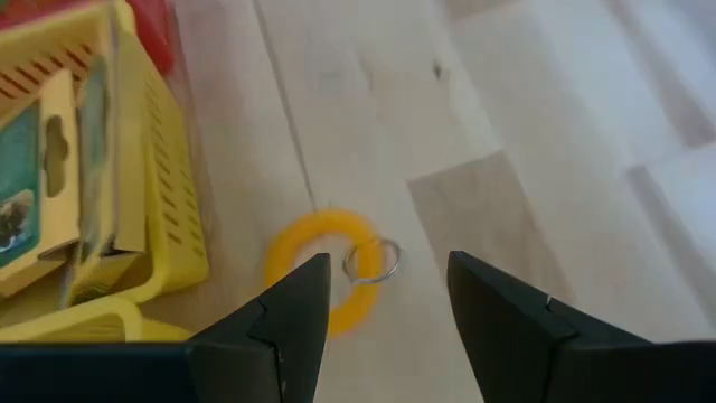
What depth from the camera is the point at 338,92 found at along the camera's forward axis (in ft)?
0.590

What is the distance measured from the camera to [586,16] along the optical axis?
17.7 centimetres

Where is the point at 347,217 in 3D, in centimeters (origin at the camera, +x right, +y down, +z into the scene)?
(-0.6, 0.6, 16.2)

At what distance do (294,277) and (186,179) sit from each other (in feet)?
0.317

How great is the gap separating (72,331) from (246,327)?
7.7 cm

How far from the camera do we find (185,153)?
164 millimetres

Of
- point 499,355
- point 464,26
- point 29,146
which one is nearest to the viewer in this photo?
point 499,355

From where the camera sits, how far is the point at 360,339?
0.148 metres

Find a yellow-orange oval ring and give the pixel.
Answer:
[367,296]

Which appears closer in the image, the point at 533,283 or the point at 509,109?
the point at 533,283

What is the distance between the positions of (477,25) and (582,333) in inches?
6.59

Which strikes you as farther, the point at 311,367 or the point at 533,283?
the point at 533,283

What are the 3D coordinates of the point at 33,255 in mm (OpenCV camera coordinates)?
(-113, 18, 124)

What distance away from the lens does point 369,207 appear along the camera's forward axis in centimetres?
16.3

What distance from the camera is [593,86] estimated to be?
0.167 metres

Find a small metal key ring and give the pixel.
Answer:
(371, 261)

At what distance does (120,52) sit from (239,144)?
6.7 centimetres

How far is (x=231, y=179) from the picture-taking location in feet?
0.568

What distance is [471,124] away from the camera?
6.62 inches
